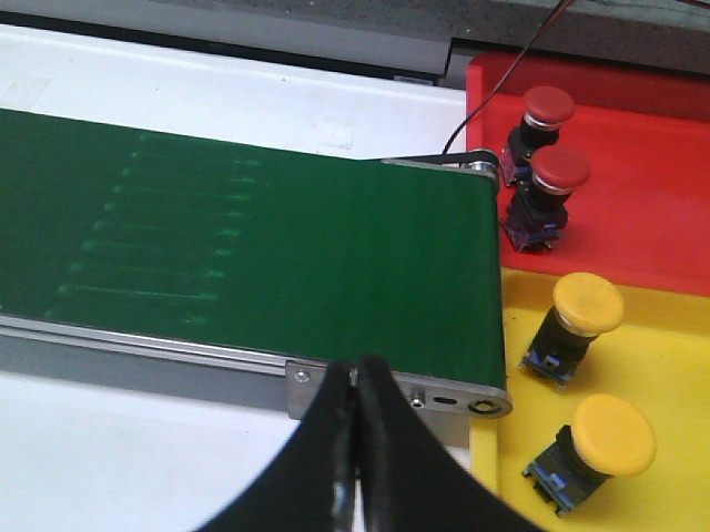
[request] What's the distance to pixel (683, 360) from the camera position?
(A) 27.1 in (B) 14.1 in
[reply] B
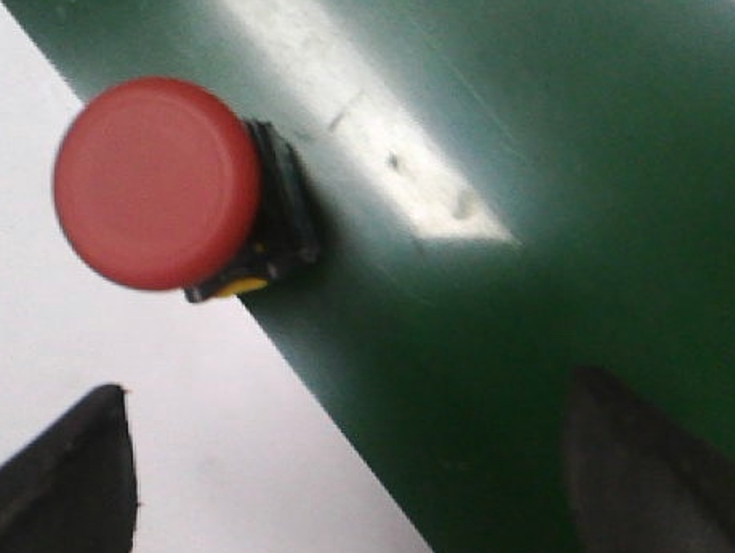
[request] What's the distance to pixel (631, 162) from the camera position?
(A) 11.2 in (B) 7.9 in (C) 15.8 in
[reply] B
